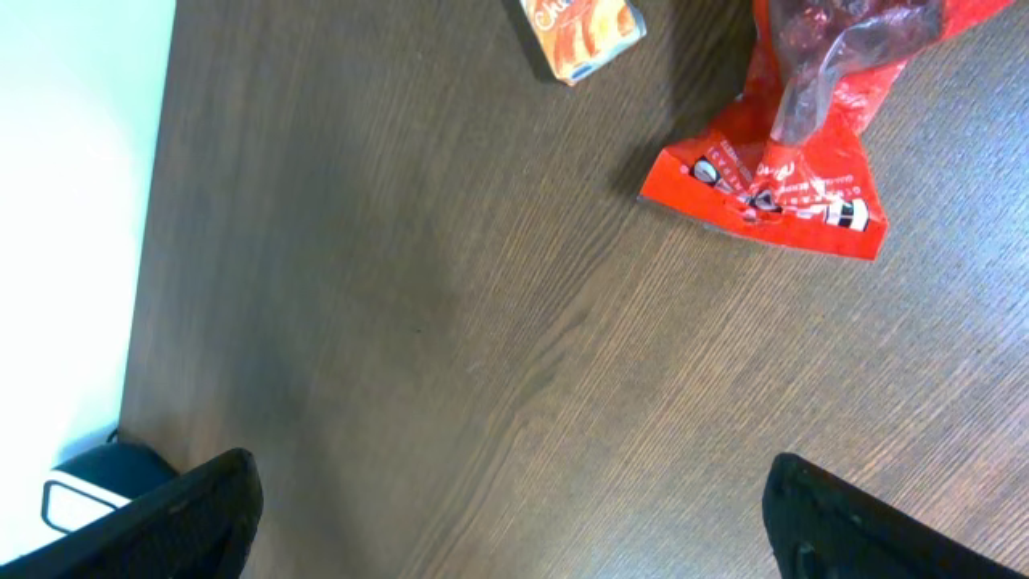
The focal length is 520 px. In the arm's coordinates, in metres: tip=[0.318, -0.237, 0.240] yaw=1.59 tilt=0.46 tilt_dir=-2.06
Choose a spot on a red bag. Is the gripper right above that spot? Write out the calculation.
Red bag: pixel (769, 177)
Where the gripper would land: (673, 267)
Offset right in the image ~ 0.046 m
Offset up in the image ~ 0.054 m
Image right, in the arm's axes = (cos(yaw), sin(yaw)) = (cos(1.59), sin(1.59)) = (-0.019, 1.000)
Image up, in the arm's axes = (-sin(yaw), cos(yaw)) = (-1.000, -0.019)
Move = offset right * image right + offset up * image up = 0.046 * (-0.019, 1.000) + 0.054 * (-1.000, -0.019) = (-0.055, 0.045) m
Goal = tip + move = (0.318, -0.237) + (-0.055, 0.045) = (0.263, -0.192) m
Length of the move = sqrt((-0.055)**2 + 0.045**2) = 0.071 m
Lined up (within 0.02 m)? 0.071 >= 0.02, so no
